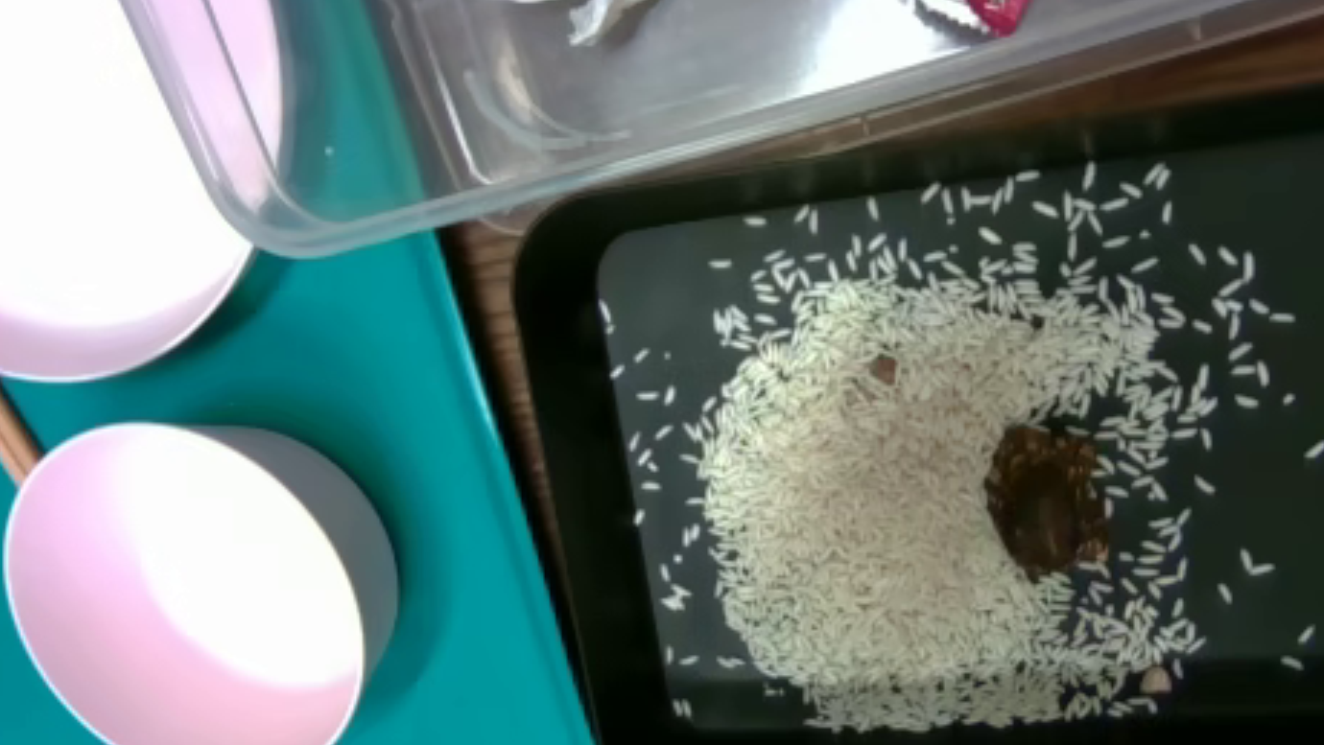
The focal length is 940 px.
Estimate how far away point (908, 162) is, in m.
0.254
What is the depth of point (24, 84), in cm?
28.4
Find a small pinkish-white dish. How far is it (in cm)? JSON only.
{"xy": [200, 553], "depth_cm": 31.8}
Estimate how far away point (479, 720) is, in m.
0.333
